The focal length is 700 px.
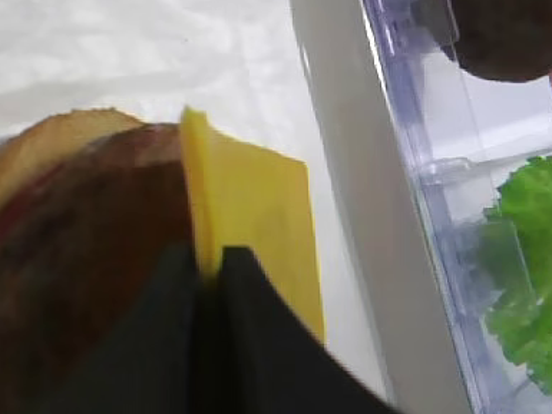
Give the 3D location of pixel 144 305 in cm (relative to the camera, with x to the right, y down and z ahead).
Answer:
(-1.8, 1.3, 9.5)

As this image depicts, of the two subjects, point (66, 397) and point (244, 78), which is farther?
point (244, 78)

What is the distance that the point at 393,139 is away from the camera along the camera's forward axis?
25.4 centimetres

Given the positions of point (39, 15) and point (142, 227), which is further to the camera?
point (39, 15)

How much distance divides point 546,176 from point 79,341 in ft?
0.759

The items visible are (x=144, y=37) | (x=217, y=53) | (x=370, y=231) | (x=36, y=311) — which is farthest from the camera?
(x=370, y=231)

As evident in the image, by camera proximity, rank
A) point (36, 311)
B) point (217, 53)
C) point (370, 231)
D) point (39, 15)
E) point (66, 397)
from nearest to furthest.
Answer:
point (66, 397) < point (36, 311) < point (39, 15) < point (217, 53) < point (370, 231)

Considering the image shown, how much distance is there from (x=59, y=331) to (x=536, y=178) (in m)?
0.234

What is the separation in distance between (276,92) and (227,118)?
26 mm

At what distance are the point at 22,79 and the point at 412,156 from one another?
18.4cm

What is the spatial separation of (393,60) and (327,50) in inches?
2.39

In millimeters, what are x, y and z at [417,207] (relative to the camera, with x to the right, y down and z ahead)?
(50, 0, 257)

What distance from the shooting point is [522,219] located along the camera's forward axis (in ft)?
1.022

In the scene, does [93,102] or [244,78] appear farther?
[244,78]

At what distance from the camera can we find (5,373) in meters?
0.128

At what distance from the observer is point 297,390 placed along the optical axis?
3.03 inches

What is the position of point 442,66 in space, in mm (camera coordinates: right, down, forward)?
(74, -63, 319)

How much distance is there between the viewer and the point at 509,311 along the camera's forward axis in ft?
1.036

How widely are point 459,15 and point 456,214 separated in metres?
0.086

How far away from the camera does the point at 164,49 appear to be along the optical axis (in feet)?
0.684

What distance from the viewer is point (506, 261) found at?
0.306m

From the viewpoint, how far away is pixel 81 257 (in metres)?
0.135

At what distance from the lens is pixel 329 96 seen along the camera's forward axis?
10.17 inches
